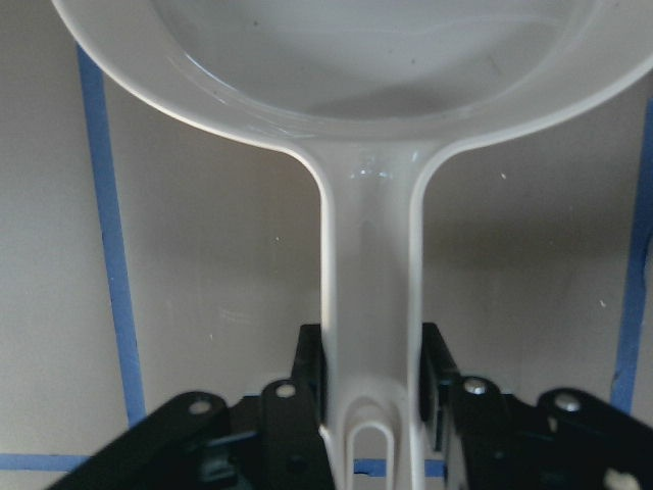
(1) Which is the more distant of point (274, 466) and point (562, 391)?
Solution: Point (562, 391).
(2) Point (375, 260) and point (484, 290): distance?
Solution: About 3.6 in.
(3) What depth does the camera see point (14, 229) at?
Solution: About 8.7 in.
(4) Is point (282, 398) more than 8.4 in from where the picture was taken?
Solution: No.
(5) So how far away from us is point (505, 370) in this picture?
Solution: About 8.9 in.
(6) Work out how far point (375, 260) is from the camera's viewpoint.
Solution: About 5.8 in.
